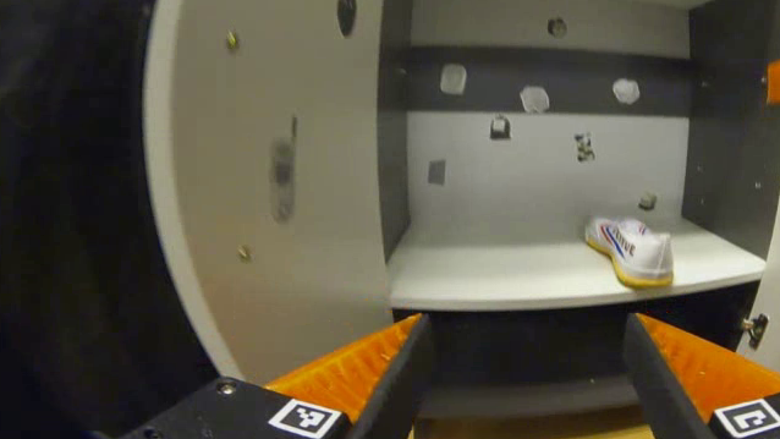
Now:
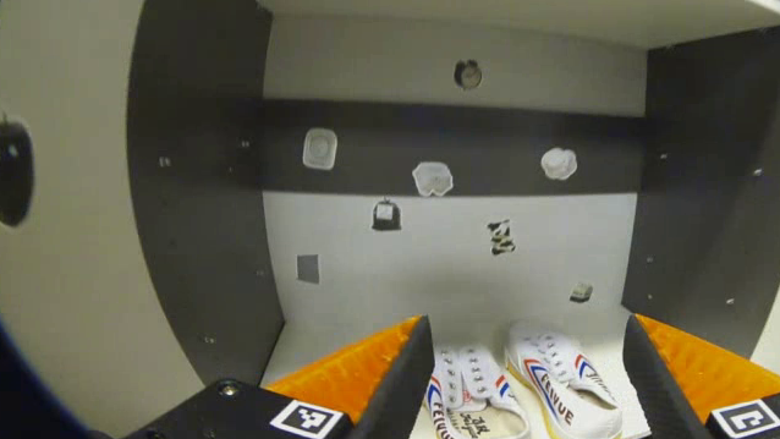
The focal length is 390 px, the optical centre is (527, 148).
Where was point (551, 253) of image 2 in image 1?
[623, 161]
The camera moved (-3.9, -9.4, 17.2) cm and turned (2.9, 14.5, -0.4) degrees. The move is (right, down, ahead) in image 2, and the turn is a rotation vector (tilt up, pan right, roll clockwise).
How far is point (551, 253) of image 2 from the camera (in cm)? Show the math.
In image 1: (623, 161)
Lens distortion: too large to triangulate
Estimated depth ≈ 50.3 cm
